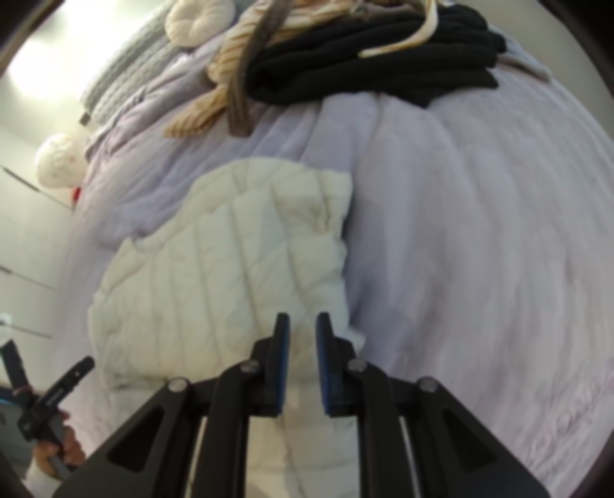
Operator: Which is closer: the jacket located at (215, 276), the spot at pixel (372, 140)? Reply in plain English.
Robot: Between the spot at pixel (372, 140) and the jacket located at (215, 276), the nearer to the camera turns out to be the jacket located at (215, 276).
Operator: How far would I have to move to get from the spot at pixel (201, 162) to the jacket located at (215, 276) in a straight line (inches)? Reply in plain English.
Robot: The spot at pixel (201, 162) and the jacket located at (215, 276) sit about 10.5 inches from each other.
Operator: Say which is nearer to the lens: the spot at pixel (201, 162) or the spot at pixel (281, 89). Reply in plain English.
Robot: Weighing the spot at pixel (201, 162) against the spot at pixel (281, 89) for camera distance, the nearer is the spot at pixel (281, 89).
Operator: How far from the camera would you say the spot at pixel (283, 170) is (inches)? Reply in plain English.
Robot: The spot at pixel (283, 170) lies at roughly 8.5 inches from the camera.
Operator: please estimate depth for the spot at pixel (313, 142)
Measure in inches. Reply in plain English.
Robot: Seen from the camera, the spot at pixel (313, 142) lies at a depth of 9.4 inches.
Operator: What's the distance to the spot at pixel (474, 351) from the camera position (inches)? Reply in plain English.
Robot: The spot at pixel (474, 351) appears at a camera distance of 4.9 inches.
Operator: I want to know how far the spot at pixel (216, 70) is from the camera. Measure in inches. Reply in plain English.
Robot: The spot at pixel (216, 70) appears at a camera distance of 10.7 inches.
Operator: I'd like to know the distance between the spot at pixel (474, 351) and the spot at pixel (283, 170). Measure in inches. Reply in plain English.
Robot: The spot at pixel (283, 170) lies at a distance from the spot at pixel (474, 351) of about 8.9 inches.
